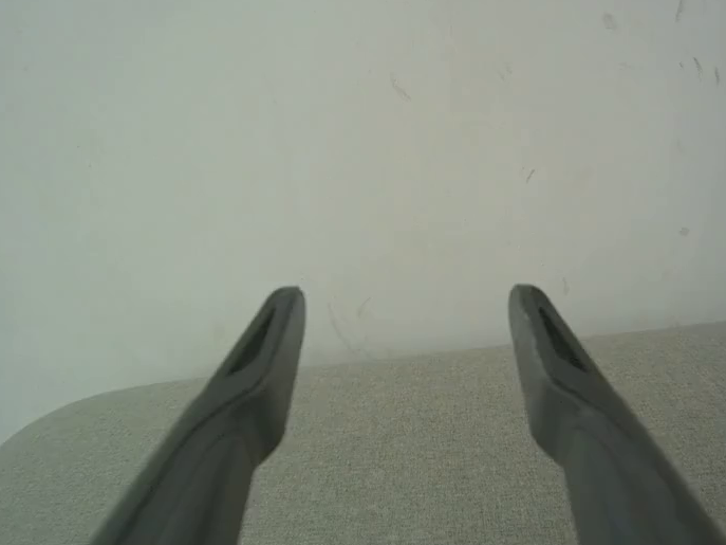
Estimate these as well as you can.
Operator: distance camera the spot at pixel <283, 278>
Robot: 0.577 metres
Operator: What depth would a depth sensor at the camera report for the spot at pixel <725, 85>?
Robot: 0.421 metres
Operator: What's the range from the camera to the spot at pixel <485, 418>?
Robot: 0.360 metres
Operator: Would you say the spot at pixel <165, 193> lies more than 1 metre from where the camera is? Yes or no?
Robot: no
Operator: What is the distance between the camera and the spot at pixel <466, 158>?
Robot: 0.488 metres
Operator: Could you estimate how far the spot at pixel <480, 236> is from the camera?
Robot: 0.524 metres
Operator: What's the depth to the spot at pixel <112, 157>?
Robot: 0.545 metres
